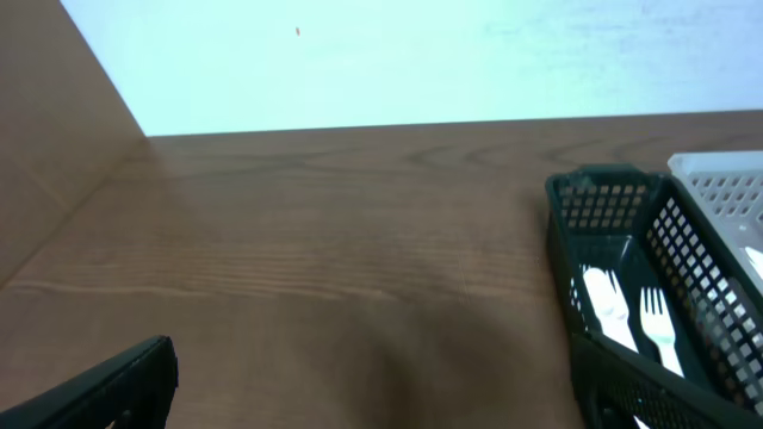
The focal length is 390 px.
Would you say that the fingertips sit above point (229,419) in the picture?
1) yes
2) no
1
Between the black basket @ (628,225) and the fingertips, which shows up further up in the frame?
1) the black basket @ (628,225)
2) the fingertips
1
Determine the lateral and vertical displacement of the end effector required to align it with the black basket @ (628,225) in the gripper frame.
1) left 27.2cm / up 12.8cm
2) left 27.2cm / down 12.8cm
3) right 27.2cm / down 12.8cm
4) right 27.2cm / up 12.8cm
3
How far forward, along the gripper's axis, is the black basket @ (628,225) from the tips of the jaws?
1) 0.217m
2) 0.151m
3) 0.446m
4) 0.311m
4
